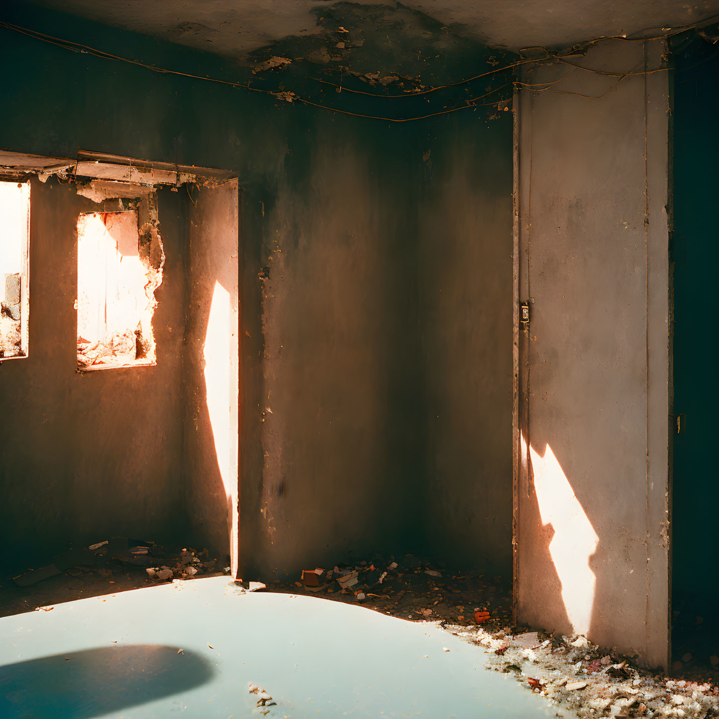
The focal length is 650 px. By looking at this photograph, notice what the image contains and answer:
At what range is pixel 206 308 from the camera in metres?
4.50

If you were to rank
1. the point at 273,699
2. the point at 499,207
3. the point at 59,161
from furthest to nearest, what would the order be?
the point at 499,207 → the point at 59,161 → the point at 273,699

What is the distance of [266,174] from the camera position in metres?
4.00

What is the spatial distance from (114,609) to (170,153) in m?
2.60

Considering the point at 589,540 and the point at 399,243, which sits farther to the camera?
the point at 399,243

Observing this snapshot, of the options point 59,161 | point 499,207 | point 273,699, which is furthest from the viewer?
point 499,207

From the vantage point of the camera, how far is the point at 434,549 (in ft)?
14.7

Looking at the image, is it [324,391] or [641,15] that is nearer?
[641,15]

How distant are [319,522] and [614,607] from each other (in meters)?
1.84

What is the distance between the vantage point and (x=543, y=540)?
3447 millimetres

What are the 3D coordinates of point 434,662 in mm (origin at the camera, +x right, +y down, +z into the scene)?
(360, 1457, 3145)

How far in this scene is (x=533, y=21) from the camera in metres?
2.99

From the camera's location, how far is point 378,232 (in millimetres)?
4371

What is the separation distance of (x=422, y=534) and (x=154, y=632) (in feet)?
6.26

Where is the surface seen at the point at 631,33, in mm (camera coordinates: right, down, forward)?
(1256, -1506, 3021)

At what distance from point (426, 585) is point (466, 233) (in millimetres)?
2242

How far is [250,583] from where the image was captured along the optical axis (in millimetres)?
4008

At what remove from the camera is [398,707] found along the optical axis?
9.12 ft

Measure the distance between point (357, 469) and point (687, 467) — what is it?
1979mm

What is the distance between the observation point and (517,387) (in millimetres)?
3514

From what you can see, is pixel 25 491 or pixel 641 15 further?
pixel 25 491

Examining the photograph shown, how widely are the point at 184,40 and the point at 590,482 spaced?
10.4 ft

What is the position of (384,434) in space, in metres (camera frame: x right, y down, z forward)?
(0.17, 0.51, 4.47)
